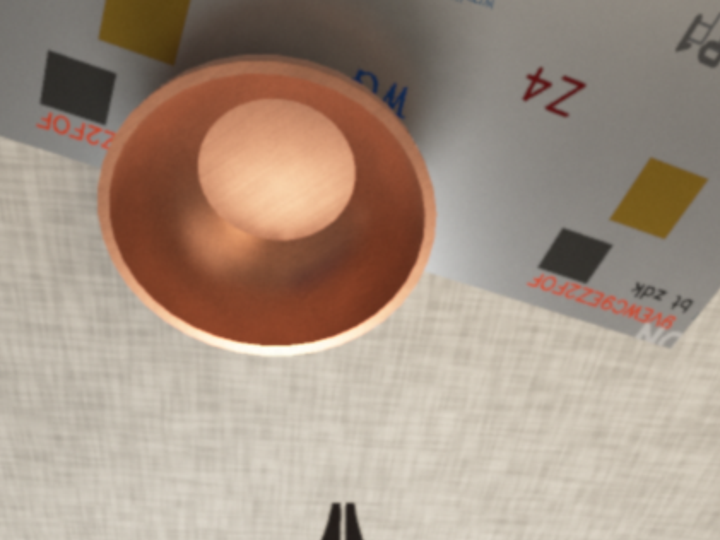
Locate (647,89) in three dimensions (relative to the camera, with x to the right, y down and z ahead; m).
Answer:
(0.084, -0.053, 0.214)

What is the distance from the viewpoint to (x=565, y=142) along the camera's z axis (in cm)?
22.3

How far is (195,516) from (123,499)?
3.2cm

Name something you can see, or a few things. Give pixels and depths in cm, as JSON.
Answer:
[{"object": "bowl", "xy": [267, 205], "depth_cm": 22.8}]

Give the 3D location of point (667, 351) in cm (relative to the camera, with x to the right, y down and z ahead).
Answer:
(11.4, 3.0, 27.3)

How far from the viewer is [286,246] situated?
0.235 m

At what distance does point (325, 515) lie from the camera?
0.322 meters

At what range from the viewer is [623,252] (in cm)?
24.5

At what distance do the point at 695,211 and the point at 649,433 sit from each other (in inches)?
4.12

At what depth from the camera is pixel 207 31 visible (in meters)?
0.201

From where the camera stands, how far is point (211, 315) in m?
0.221

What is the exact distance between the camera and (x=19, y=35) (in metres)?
0.200

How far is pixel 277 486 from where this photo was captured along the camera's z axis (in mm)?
311
